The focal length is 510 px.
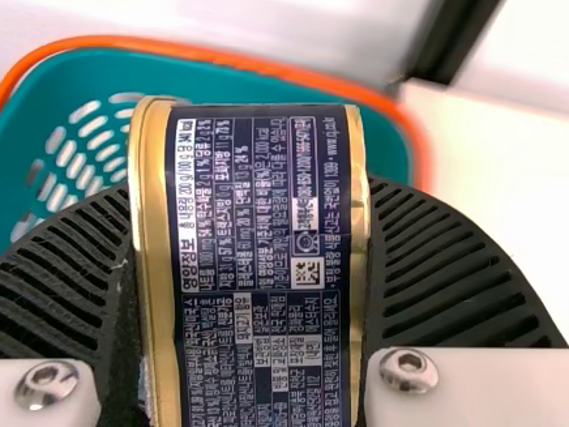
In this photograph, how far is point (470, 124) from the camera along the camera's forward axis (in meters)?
0.412

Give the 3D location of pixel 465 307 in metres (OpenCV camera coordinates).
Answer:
(0.031, 0.016, 0.087)

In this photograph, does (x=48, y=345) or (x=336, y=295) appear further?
(x=336, y=295)

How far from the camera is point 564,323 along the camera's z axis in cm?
35.8

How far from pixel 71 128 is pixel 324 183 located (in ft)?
1.070

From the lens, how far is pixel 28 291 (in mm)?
90

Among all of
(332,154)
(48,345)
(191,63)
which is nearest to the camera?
(48,345)

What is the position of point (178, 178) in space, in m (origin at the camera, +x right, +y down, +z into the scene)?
(-0.021, -0.007, 0.103)

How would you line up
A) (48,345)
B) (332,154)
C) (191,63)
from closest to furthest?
(48,345) < (332,154) < (191,63)

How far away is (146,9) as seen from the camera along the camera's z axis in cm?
47.0

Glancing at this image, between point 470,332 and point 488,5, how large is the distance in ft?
1.093

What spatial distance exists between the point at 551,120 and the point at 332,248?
1.275 ft

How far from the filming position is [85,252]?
103 mm

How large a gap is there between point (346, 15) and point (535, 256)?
0.246 m

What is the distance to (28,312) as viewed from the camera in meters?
0.087

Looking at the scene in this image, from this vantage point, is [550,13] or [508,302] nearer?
[508,302]

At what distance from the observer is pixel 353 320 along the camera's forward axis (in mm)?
109

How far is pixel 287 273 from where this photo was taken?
0.350 ft

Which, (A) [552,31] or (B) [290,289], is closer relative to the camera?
(B) [290,289]

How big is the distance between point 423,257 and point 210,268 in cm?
4.3

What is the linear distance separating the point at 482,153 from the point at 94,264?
36.5cm

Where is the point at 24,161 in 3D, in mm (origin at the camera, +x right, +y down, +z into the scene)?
(-171, -34, 335)

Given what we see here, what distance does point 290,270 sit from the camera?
0.107m
